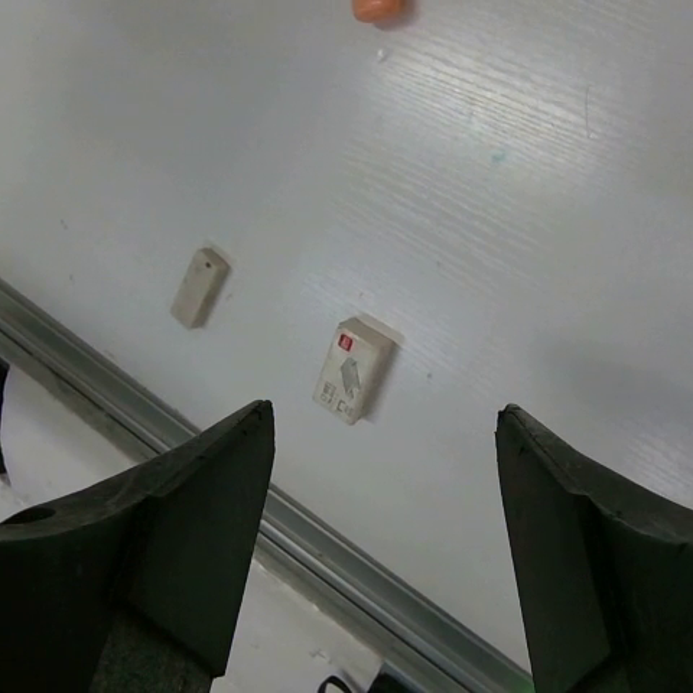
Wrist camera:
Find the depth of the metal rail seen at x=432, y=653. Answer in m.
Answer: 0.369 meters
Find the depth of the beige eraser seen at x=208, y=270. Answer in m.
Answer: 0.357 meters
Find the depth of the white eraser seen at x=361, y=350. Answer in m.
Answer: 0.315 meters
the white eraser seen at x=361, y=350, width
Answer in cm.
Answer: 3.3 centimeters
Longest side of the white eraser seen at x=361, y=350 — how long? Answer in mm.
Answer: 57 millimeters
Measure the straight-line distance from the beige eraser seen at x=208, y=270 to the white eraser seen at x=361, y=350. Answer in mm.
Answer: 119 millimeters
